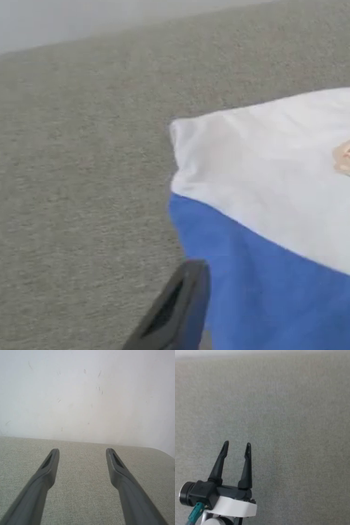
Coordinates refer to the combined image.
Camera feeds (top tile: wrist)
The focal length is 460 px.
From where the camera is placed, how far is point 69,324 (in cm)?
18.7

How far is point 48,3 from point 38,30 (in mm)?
32

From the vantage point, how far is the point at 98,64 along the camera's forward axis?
14.14 inches

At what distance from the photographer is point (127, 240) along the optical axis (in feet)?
0.71

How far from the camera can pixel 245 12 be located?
408 mm

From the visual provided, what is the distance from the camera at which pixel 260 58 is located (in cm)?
33.8

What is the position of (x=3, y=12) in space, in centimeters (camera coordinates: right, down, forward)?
(-15.8, -15.3, 53.3)

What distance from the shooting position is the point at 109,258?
21.0cm

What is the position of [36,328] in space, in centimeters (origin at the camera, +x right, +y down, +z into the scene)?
(-5.2, 5.9, 18.9)

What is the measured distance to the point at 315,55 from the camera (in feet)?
1.08

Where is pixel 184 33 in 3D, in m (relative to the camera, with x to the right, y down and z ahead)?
(0.010, -0.109, 0.391)

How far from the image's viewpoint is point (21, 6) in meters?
0.53

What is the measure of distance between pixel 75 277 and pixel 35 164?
9.0 cm

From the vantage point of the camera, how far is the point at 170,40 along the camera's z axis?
15.00 inches
